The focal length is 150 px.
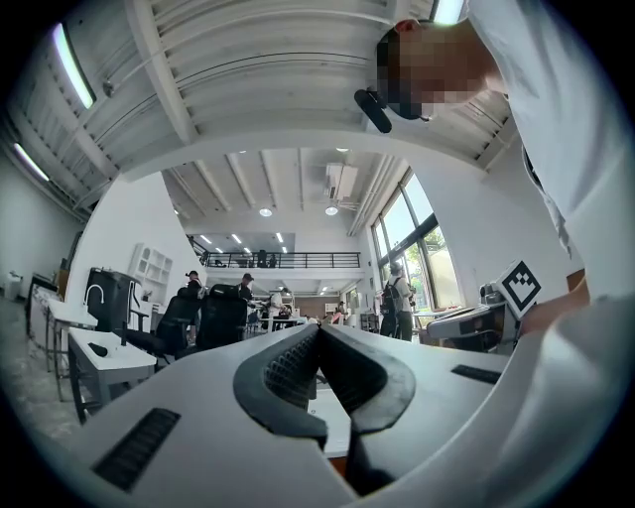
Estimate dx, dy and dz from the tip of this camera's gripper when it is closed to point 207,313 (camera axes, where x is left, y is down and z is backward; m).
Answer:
(1.255, 0.641, -1.288)

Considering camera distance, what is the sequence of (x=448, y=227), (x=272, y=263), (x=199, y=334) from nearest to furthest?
(x=199, y=334)
(x=448, y=227)
(x=272, y=263)

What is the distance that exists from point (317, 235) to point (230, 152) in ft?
21.631

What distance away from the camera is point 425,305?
137.33 inches

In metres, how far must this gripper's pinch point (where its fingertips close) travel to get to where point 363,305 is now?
7.087

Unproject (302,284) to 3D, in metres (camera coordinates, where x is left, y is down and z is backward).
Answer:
(0.789, 1.624, -7.347)

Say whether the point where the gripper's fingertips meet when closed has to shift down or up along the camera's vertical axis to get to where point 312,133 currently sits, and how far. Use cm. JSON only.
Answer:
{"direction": "up", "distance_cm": 122.9}

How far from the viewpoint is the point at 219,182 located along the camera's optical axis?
238.44 inches

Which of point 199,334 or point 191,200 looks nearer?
point 199,334

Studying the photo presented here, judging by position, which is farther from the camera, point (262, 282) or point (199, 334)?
point (262, 282)

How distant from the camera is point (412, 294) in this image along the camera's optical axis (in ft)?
6.537

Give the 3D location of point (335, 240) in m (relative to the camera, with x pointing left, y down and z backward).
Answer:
(-0.954, -0.605, -7.827)

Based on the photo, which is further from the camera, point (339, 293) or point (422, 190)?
point (339, 293)

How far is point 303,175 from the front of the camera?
20.187 ft

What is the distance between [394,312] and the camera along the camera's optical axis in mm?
1948

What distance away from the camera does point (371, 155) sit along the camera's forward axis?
4.659 meters

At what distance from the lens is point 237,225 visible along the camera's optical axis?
7.651 meters

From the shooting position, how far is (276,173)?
19.757 feet

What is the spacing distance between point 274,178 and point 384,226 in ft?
17.392

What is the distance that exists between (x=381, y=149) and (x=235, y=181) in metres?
7.025

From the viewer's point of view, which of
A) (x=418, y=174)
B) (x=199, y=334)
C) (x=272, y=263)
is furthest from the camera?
(x=272, y=263)

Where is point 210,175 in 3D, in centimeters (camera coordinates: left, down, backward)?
(495.5, -357.0, -558.6)

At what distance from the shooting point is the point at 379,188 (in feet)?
16.896

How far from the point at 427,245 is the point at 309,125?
4012 millimetres

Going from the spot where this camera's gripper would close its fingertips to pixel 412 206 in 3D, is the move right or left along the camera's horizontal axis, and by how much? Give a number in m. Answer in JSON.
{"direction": "right", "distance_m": 2.917}

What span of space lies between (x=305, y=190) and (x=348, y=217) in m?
2.922

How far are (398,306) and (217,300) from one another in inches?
94.91
